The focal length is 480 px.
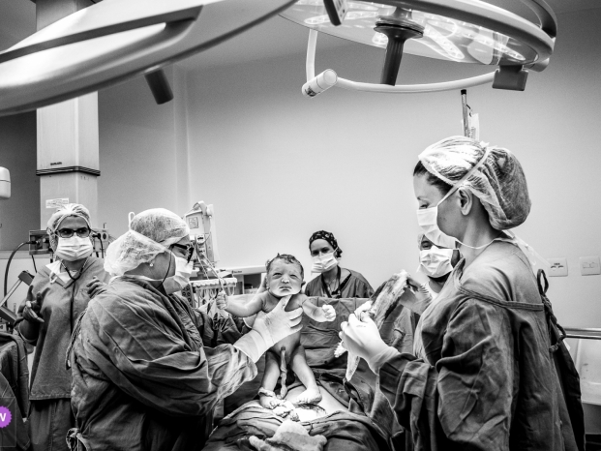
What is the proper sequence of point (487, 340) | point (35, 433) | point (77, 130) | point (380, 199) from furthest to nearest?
point (380, 199), point (77, 130), point (35, 433), point (487, 340)

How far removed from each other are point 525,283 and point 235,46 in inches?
172

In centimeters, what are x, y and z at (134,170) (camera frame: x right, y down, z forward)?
(-189, -62, 547)

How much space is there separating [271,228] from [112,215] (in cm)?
182

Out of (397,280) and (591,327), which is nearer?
(397,280)

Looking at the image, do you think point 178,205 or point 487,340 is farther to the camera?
point 178,205

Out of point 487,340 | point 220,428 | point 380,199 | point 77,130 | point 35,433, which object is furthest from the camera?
point 380,199

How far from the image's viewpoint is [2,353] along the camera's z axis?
9.29 ft

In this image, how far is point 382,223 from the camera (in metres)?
4.89

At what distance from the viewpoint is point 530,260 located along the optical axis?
1462mm

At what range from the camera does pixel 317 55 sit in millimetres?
5185

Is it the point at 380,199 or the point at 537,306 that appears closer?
the point at 537,306

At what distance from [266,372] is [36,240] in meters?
2.06

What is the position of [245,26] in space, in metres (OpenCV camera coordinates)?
(-0.05, -0.17, 0.42)

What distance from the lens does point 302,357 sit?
265 centimetres

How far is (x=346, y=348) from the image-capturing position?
155 cm

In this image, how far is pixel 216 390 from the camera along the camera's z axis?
1.79 metres

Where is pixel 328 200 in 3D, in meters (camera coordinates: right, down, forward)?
(0.29, -0.26, 5.07)

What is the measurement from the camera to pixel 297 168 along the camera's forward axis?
5192 mm

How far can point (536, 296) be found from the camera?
1285mm

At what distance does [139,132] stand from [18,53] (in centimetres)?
541

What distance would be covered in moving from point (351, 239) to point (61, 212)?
2.82m

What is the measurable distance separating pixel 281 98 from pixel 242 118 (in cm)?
50
